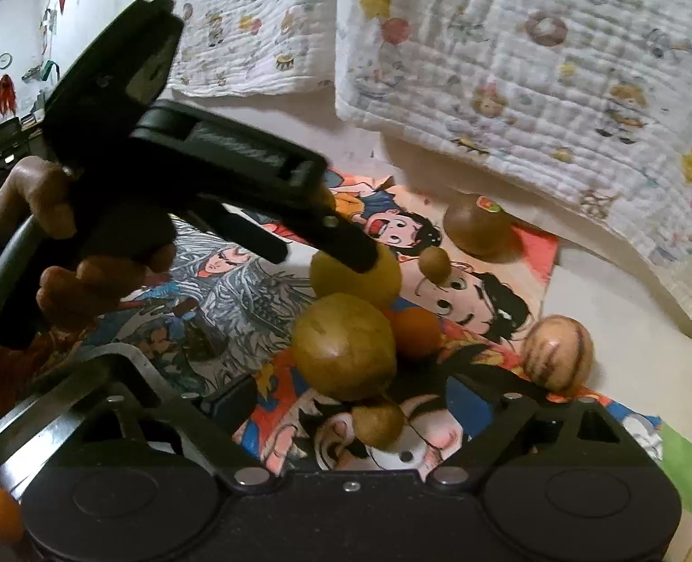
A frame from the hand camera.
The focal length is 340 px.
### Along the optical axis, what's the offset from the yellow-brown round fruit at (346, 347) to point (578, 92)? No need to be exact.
2 in

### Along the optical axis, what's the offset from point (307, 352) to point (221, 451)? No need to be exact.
-4 in

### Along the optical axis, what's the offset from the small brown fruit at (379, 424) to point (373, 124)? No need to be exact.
5 in

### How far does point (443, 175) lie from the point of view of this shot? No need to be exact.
13 in

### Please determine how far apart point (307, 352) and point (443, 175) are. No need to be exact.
10 in

